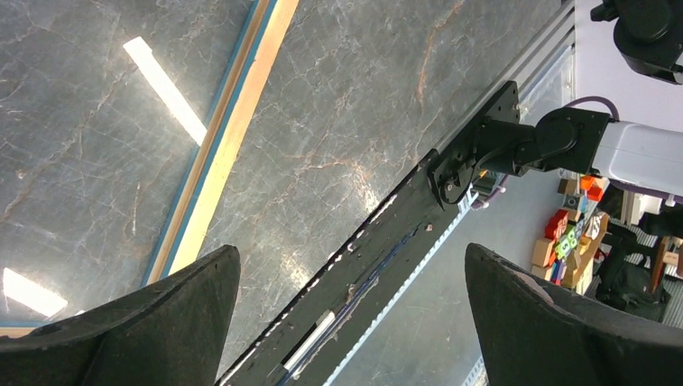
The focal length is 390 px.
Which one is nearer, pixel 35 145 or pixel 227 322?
pixel 227 322

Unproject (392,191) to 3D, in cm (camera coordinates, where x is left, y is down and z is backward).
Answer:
(-5.6, -0.1, -42.1)

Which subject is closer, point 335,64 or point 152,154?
point 152,154

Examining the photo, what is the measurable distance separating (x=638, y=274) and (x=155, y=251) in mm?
3661

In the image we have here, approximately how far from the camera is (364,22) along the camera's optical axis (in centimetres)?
33.1

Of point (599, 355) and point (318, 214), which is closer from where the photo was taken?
point (599, 355)

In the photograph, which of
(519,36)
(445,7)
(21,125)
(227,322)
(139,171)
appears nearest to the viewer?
(227,322)

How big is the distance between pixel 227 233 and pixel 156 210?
0.056m

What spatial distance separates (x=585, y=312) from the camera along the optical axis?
0.078m

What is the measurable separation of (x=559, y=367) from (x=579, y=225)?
3.053 ft

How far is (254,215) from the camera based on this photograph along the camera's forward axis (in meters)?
0.308

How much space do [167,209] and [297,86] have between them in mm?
131

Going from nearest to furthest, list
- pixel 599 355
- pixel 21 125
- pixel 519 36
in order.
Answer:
pixel 599 355 < pixel 21 125 < pixel 519 36

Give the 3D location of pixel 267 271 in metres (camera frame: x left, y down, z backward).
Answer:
(0.062, 0.066, -0.331)

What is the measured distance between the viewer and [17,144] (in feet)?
0.663

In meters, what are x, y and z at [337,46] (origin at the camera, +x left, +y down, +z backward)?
(0.003, -0.119, -0.319)

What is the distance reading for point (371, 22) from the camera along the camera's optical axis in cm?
33.7

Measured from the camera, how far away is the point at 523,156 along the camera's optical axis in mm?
430

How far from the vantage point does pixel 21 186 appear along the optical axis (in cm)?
20.7

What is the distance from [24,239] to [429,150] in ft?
1.191

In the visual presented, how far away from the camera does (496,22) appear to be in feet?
1.531

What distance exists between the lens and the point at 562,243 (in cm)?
78.1

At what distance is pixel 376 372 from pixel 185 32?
429 millimetres
